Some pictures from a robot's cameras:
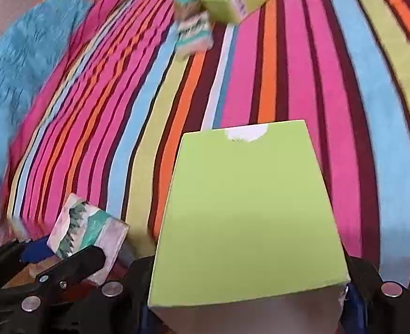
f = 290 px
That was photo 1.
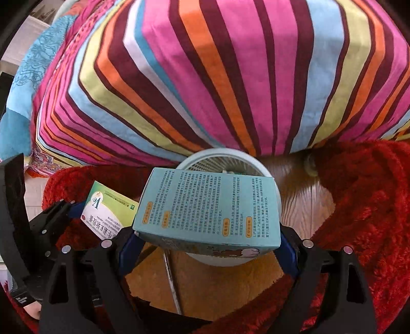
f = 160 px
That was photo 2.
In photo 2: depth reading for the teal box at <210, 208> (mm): 85
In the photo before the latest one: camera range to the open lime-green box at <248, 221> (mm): 86
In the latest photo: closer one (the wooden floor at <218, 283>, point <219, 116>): point <219, 116>
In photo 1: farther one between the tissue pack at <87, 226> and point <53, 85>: point <53, 85>
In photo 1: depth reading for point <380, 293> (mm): 67
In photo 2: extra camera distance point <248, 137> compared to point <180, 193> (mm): 147
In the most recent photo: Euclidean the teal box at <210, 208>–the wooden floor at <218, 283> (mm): 588
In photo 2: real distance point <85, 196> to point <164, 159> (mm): 194
